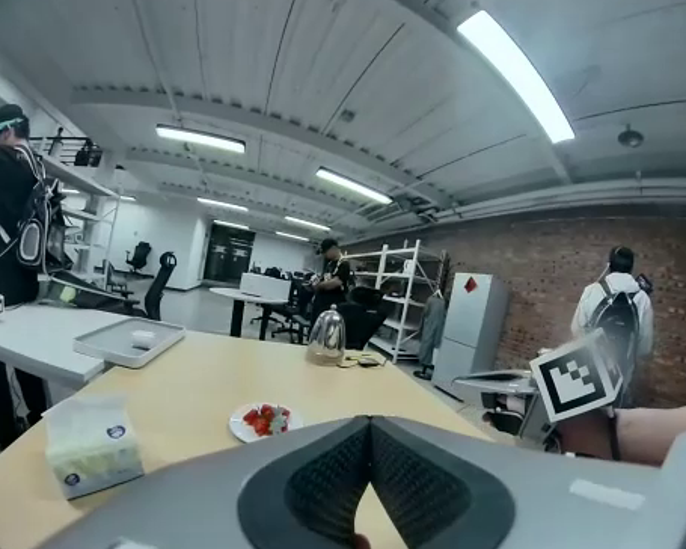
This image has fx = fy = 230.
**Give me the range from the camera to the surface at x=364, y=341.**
Close to 1.749 metres.

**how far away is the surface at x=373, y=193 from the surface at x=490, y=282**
Approximately 2.022 metres.

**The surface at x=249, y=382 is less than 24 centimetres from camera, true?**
no

